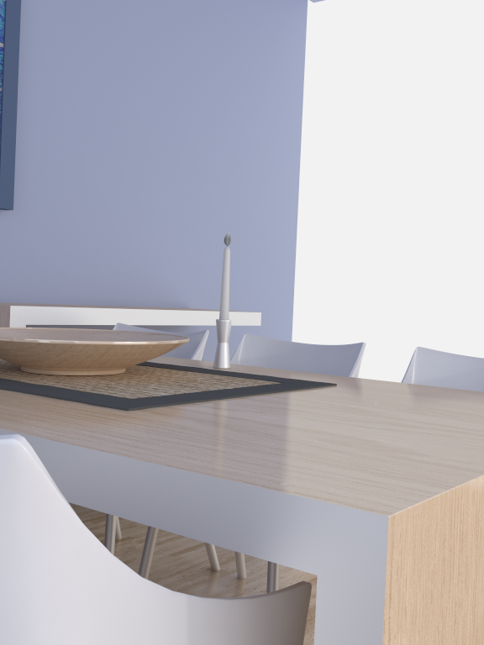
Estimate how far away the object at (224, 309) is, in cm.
190.3
